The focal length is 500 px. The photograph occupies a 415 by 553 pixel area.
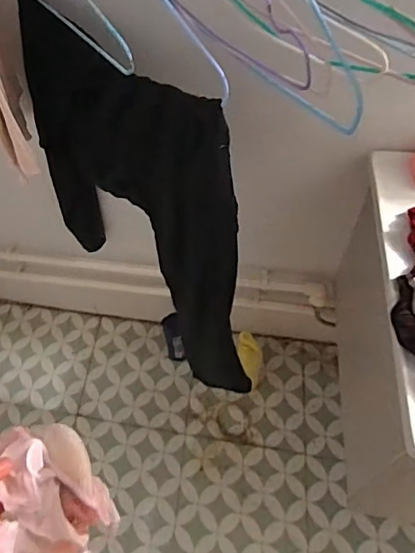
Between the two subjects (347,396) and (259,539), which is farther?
(259,539)

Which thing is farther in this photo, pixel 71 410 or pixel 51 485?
pixel 71 410

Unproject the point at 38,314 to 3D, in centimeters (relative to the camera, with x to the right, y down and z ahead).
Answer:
(-52.9, 11.7, 154.9)

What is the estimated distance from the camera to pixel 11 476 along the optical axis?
1.357 feet

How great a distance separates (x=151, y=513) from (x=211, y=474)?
0.551 feet

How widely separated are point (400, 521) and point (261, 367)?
43.5 cm

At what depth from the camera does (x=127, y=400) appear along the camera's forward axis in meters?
1.440

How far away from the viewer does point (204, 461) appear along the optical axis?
1.362 metres

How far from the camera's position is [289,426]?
1.407m

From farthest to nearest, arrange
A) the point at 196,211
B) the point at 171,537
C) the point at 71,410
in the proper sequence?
the point at 71,410, the point at 171,537, the point at 196,211

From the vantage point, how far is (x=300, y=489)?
133.7 cm

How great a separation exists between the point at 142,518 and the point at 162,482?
0.091 metres

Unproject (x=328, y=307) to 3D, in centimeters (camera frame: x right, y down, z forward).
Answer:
(27.4, 6.3, 124.9)

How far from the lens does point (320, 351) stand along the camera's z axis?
1482mm

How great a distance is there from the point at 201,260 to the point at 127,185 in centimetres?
16.3

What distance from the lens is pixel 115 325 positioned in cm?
155.6

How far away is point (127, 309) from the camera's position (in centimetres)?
155.9

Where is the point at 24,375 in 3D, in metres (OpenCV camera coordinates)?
(-0.530, 0.278, 1.449)

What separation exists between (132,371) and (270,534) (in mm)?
504

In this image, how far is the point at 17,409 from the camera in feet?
4.603

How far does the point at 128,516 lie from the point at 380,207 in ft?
3.071

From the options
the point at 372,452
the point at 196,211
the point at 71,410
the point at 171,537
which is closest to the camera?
the point at 196,211

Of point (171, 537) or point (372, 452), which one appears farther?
point (171, 537)
